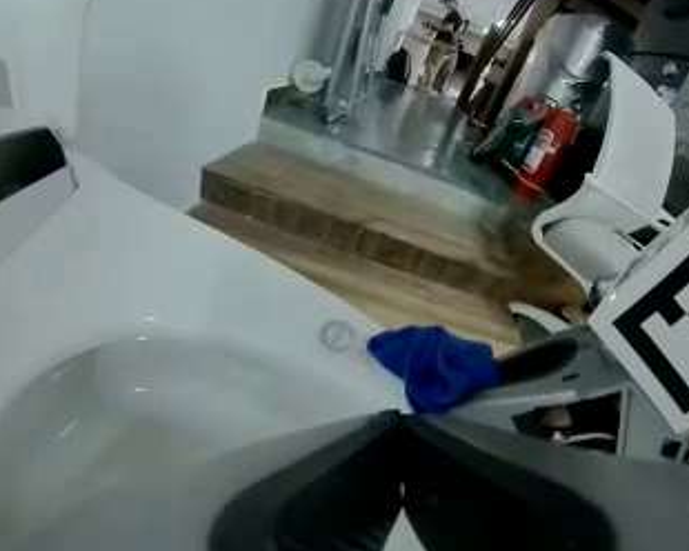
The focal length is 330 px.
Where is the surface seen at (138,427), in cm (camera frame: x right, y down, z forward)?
(-22.4, 16.6, 32.8)

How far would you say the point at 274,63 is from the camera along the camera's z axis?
105.0 cm

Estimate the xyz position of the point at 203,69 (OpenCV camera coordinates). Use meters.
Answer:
(-0.356, -0.491, 0.712)

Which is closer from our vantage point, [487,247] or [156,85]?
[156,85]

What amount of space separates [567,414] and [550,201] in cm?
152.7

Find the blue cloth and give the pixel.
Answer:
(436,361)

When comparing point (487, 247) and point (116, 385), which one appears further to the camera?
point (487, 247)

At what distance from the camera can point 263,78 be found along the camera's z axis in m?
1.03

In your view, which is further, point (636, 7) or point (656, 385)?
point (636, 7)

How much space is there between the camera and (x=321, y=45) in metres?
1.38

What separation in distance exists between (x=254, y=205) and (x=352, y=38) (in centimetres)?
77.0

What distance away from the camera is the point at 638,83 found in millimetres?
644

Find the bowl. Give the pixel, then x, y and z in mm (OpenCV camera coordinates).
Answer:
[118,416], at (-242, 152, 320)

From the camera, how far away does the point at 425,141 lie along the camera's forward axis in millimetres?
1626

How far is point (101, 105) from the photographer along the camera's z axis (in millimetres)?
477

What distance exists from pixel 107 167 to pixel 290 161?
2.200 feet

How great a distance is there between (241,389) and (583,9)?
3.38 meters

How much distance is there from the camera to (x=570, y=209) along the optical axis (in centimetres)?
77.9

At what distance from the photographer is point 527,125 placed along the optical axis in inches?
53.89
